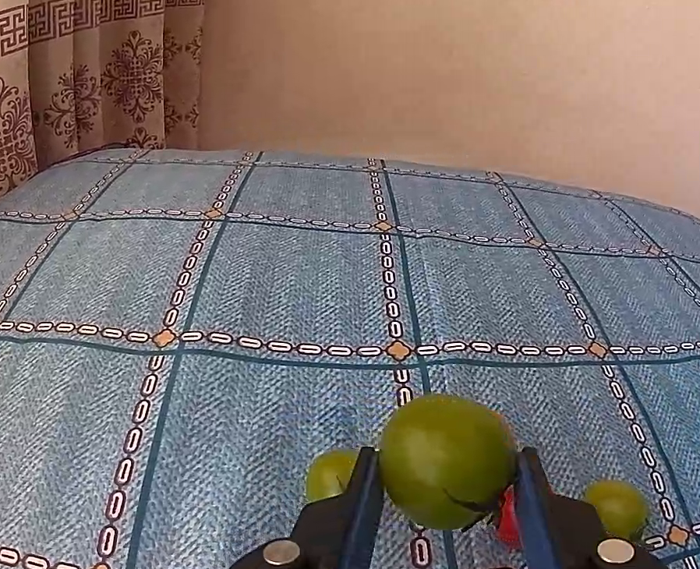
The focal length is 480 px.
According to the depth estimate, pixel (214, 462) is 19.3 cm from the camera.
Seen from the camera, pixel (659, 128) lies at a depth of 103.9 cm.
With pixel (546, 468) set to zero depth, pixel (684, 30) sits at 67.4 cm.
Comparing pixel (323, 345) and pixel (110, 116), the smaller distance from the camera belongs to pixel (323, 345).
